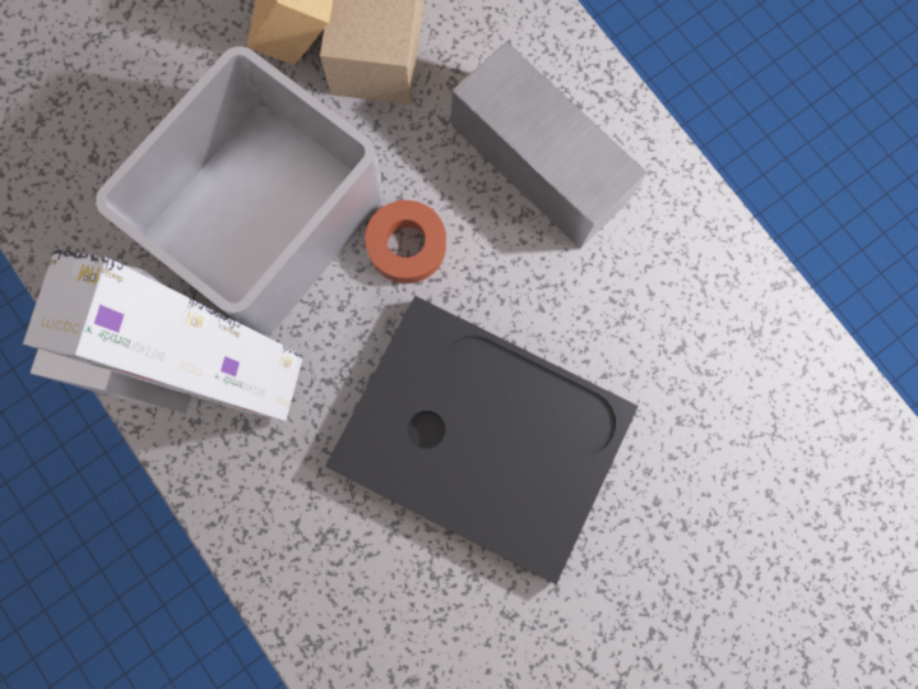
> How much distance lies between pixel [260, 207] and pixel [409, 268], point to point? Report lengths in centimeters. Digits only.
13.6
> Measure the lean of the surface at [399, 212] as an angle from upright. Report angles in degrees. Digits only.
89
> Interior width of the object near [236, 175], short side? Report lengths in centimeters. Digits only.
12.6
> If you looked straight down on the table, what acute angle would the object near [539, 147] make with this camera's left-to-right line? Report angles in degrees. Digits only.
45
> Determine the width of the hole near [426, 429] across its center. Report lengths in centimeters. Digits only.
2.9
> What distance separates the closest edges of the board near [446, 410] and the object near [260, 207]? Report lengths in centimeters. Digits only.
7.4
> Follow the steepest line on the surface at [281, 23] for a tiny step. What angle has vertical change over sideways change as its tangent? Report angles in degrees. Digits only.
90
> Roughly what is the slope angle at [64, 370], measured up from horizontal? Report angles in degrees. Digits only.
0
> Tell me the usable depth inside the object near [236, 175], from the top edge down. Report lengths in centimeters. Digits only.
8.1
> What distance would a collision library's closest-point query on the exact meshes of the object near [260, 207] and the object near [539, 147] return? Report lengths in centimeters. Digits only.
8.0
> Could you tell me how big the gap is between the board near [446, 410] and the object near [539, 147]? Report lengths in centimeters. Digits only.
10.0
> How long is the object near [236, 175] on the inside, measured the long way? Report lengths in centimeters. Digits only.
14.9
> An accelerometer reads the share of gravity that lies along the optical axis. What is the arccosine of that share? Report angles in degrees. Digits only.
10
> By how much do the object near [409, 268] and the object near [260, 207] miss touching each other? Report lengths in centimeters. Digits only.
0.7
